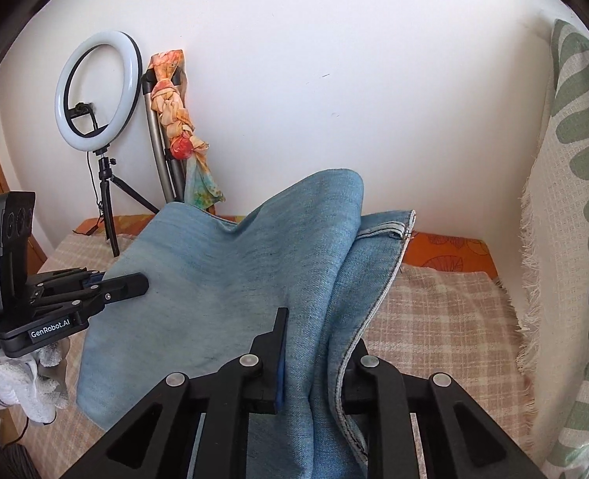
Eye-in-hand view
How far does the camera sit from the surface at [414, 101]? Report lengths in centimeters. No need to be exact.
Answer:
24
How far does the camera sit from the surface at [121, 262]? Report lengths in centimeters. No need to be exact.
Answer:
17
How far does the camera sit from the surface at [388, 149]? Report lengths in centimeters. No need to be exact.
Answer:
29
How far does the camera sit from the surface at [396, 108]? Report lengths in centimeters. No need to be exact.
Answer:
25
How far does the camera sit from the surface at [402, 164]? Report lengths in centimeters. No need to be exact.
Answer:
30
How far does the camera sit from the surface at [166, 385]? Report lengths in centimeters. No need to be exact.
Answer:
6
